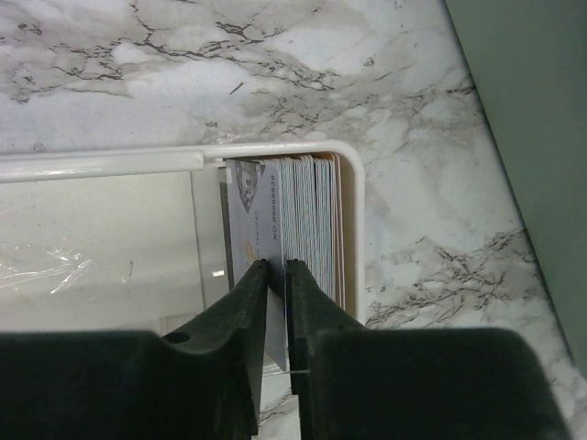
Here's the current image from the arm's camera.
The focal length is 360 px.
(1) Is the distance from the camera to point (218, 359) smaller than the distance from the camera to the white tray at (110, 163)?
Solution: Yes
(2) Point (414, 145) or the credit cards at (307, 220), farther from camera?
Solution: point (414, 145)
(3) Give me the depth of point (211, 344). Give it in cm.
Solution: 6.9
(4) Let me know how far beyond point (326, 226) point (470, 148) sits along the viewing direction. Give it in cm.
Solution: 9.5
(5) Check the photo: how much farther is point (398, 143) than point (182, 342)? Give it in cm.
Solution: 16.0
